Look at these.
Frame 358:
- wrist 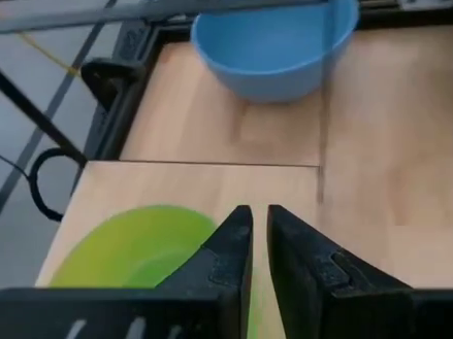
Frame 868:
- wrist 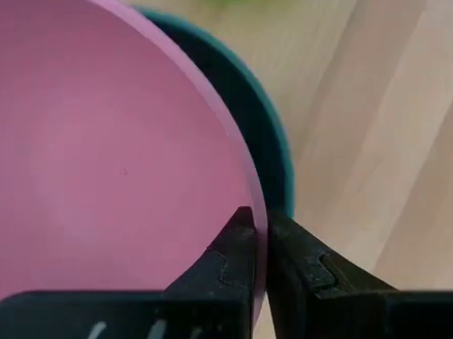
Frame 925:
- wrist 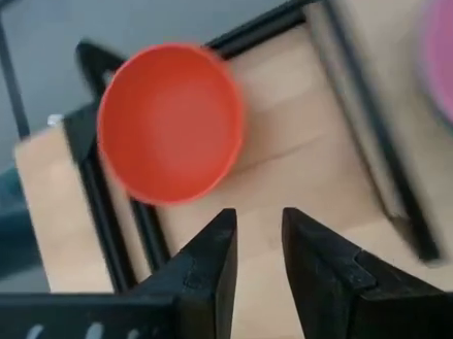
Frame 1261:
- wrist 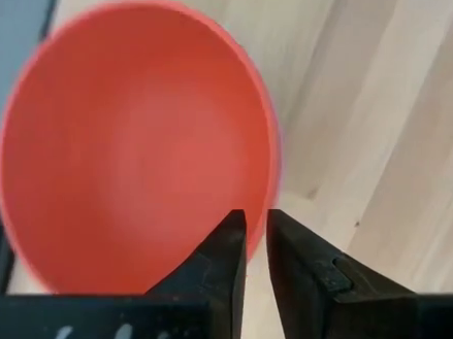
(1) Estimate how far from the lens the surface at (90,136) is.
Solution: Seen from the camera, the surface at (90,136) lies at a depth of 202 mm.
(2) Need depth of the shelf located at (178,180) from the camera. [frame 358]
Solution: The distance between the lens and the shelf located at (178,180) is 255 mm.
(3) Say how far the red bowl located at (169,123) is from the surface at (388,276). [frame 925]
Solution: As the crow flies, the red bowl located at (169,123) to the surface at (388,276) is 335 mm.
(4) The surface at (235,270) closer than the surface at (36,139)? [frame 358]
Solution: Yes.
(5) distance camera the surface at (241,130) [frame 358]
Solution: The depth of the surface at (241,130) is 326 mm.
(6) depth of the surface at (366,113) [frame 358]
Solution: From where the picture was taken, the surface at (366,113) is about 306 mm away.
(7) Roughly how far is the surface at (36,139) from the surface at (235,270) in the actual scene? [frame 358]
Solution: The real-world distance between the surface at (36,139) and the surface at (235,270) is approximately 1844 mm.
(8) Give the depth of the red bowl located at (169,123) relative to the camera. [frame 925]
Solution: The distance from the camera to the red bowl located at (169,123) is 375 mm.
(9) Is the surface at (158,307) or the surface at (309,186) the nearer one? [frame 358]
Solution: Of the two, the surface at (158,307) and the surface at (309,186), the one nearest the camera is the surface at (158,307).
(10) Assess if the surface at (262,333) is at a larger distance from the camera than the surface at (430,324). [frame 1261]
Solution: Yes.
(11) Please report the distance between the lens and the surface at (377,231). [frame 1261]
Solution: Seen from the camera, the surface at (377,231) lies at a depth of 301 mm.
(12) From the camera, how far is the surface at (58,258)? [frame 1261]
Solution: The surface at (58,258) lies at roughly 178 mm from the camera.
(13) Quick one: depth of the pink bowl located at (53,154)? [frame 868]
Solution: Along the camera's viewing axis, the pink bowl located at (53,154) is 134 mm out.
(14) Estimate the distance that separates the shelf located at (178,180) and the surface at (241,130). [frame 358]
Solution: The distance from the shelf located at (178,180) to the surface at (241,130) is 100 mm.
